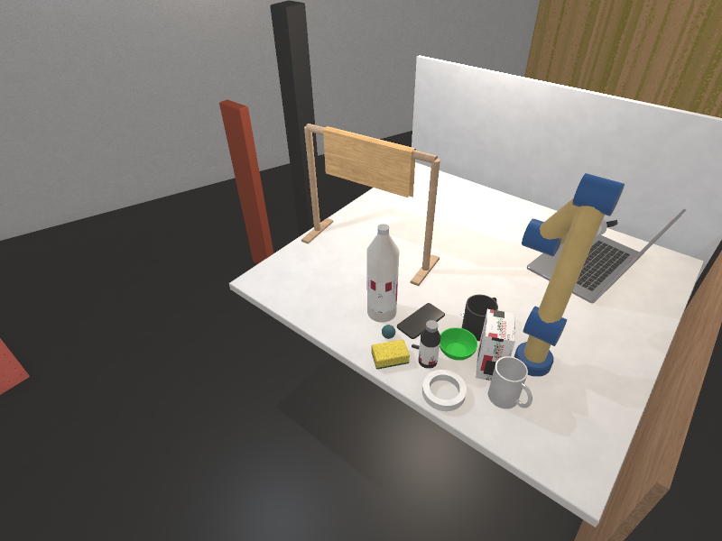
Tell me the distance from the camera to the mug at (508, 389).

1.10 metres.

i need the depth for the bottle at (430, 345)

1.19 metres.

From the camera, how far is the box at (495, 342)?

1.12 metres.

What's the depth to point (464, 279)?

1.52 metres.

For point (371, 317) and point (531, 419), whose distance to the camera is larger?

Point (371, 317).

What distance separates point (551, 357) from the camera?

1.23 metres.

For the log: distance between point (268, 337) and the mug at (508, 389)?

1.32 metres.

